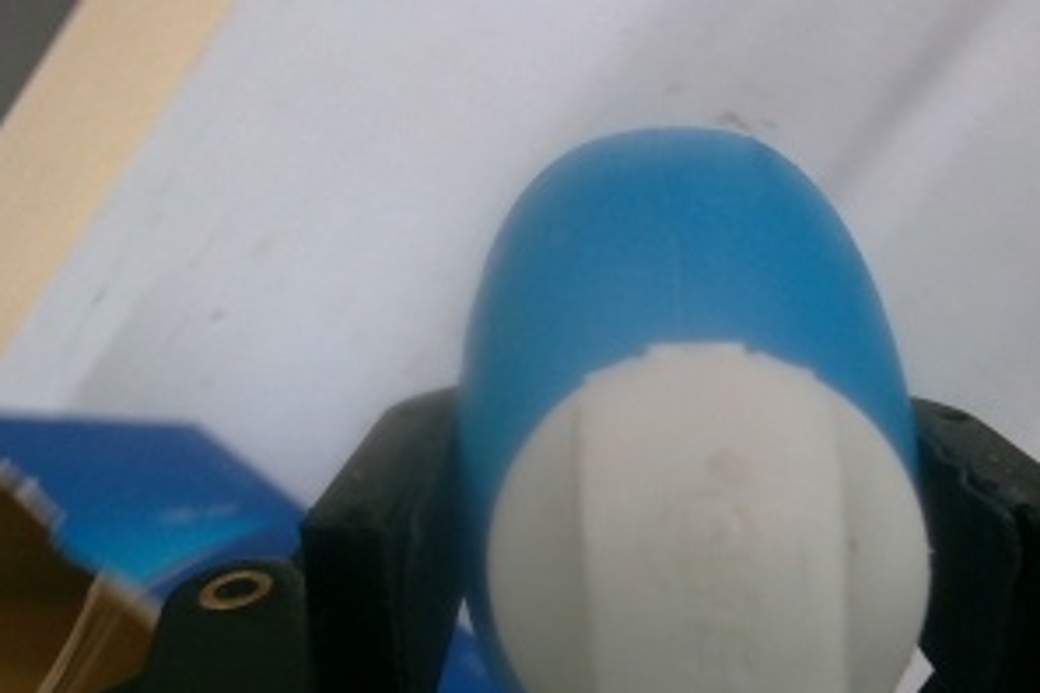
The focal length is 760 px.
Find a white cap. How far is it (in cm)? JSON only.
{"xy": [712, 575], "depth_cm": 5.9}
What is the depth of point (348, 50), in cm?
40.5
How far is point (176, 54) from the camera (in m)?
0.422
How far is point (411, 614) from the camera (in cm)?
7.5
